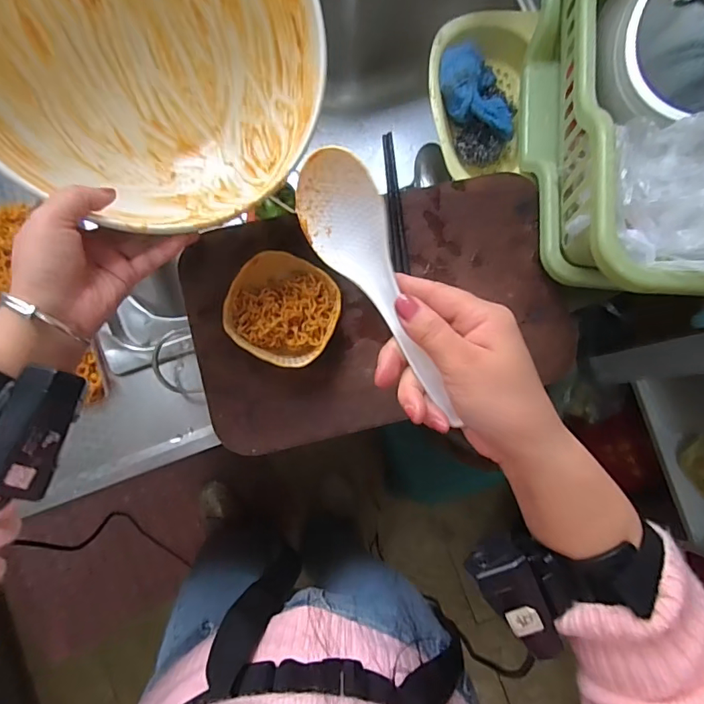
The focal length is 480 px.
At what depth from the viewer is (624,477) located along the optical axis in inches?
41.85

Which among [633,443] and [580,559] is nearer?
[580,559]

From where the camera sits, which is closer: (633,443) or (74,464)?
(74,464)

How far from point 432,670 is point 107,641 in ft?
3.777

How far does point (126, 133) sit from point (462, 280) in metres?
0.316

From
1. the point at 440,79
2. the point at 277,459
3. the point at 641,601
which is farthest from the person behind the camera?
the point at 277,459

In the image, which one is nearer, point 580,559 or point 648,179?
point 580,559

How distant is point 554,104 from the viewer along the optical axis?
521 mm

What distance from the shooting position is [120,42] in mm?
380

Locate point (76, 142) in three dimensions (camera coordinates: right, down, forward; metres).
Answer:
(-0.209, -0.159, 0.375)

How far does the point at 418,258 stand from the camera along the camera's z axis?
466mm

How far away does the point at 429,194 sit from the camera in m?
0.469

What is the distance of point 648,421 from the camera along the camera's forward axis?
2.801 feet

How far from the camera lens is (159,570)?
3.903 feet

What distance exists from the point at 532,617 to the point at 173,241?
0.333 m

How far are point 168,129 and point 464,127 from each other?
32.5cm

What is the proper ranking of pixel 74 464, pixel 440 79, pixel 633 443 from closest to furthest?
1. pixel 74 464
2. pixel 440 79
3. pixel 633 443

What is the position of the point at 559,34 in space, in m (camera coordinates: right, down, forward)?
(0.216, -0.330, 0.503)

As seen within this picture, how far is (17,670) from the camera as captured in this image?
1.184 metres

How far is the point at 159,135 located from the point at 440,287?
280mm

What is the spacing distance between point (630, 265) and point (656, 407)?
617 mm

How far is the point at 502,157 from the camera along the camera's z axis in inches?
22.05

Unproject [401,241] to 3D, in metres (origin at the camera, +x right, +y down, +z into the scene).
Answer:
(0.049, -0.107, 0.464)
